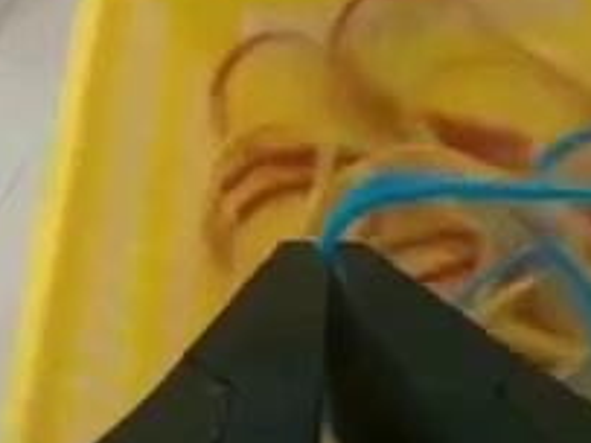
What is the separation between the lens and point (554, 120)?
19.4cm

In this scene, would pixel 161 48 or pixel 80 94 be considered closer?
pixel 80 94

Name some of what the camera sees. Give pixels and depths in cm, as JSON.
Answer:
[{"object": "yellow bin", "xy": [170, 48], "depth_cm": 19.8}]

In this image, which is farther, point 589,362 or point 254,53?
point 254,53

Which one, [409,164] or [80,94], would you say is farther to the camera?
[409,164]

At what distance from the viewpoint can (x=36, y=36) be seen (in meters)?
0.25

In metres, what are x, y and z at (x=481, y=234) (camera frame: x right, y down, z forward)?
(0.034, 0.002, 0.177)

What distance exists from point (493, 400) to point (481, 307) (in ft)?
0.33

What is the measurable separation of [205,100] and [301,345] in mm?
137

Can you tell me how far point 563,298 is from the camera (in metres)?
0.17

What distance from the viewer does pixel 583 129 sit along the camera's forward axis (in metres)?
0.19

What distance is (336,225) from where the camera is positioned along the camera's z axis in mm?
174

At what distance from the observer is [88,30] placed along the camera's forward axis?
169 millimetres

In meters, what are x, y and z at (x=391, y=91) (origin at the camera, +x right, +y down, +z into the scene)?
(0.020, -0.028, 0.202)

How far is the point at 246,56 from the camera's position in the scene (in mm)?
212

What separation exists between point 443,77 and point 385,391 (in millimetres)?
133

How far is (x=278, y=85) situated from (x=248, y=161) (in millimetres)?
20

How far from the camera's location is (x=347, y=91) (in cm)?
20.2
